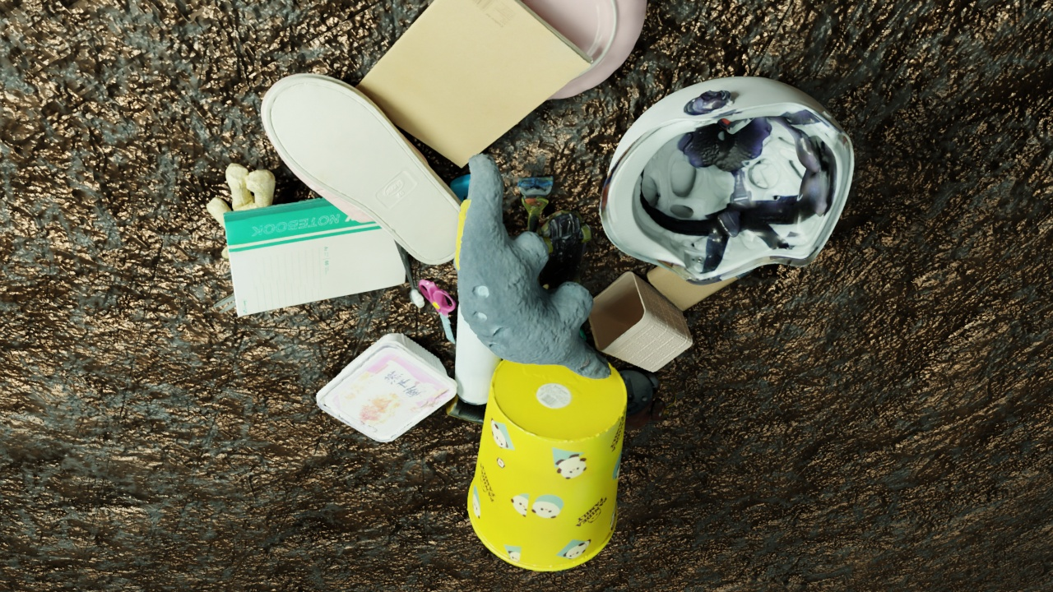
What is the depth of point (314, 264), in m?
0.883
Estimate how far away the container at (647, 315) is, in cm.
103.2
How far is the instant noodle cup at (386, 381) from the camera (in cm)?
107.7
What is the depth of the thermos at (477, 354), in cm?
102.3
